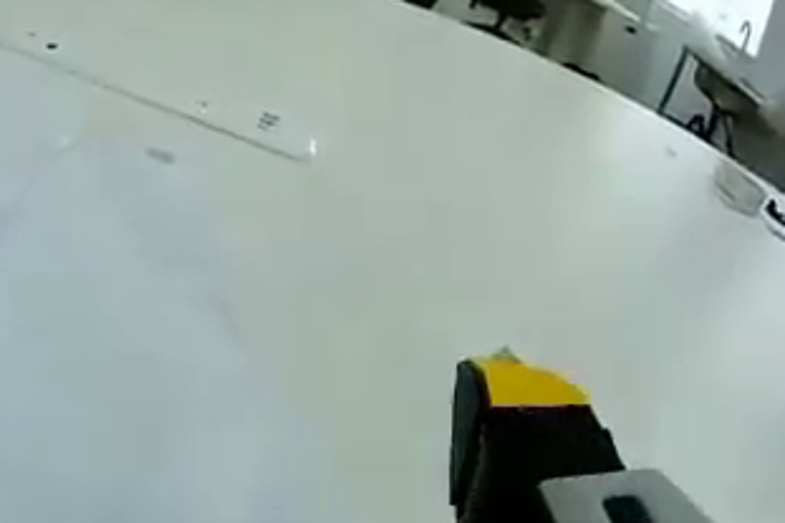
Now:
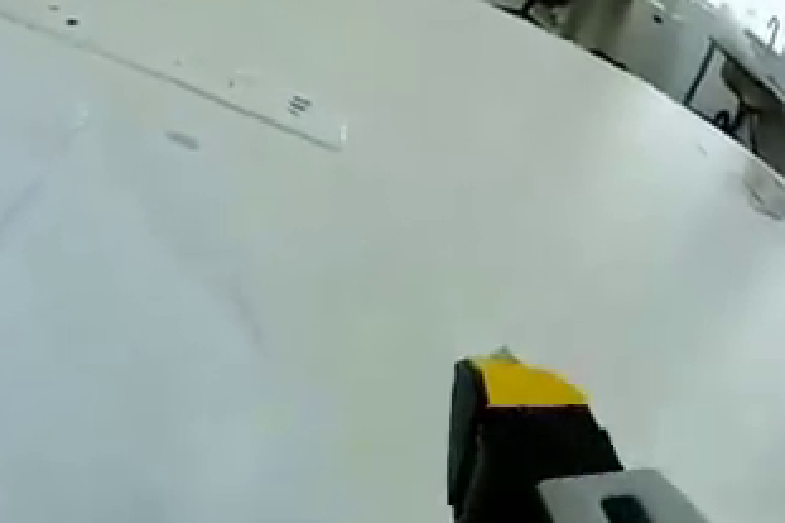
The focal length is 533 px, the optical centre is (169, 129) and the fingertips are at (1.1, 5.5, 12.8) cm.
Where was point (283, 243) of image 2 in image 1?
[257, 250]
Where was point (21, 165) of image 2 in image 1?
[7, 183]
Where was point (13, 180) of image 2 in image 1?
[1, 195]
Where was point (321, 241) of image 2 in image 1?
[293, 247]
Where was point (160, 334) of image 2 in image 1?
[143, 336]
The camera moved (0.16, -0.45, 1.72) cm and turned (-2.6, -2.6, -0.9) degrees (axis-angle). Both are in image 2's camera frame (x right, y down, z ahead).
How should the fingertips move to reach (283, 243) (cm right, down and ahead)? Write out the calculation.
In image 1: (257, 250)
Lens distortion: small
Corrected for the turn = (257, 250) rotated by (2.6, 2.6, 0.9) degrees = (279, 227)
Shift in y = 227 − 243 = -16 px
Pixels from centre = 227 − 129 = 98 px
Depth = (focal length × move down − pixels from centre × move ahead) / shift = (533 × (-0.45) − 98 × 1.72) / (-16) = (-239.85 − 168.56) / (-16) = -408.41 / (-16) = 25.5 cm
Right of the camera ≈ 5.7 cm
Down from the camera ≈ 5.7 cm
Offset = (right, down, depth) − fingertips = (5.7, 5.7, 25.5) − (1.1, 5.5, 12.8) = (4.6, 0.2, 12.7) cm
Between the fingers? no
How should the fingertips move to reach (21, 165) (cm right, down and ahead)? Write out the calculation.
In image 1: (7, 183)
Lens distortion: too large to triangulate
Estimated depth ≈ 28.2 cm
Right of the camera ≈ -8.1 cm
Down from the camera ≈ 2.0 cm
Offset = (right, down, depth) − fingertips = (-8.1, 2.0, 28.2) − (1.1, 5.5, 12.8) = (-9.2, -3.5, 15.4) cm
Between the fingers? no
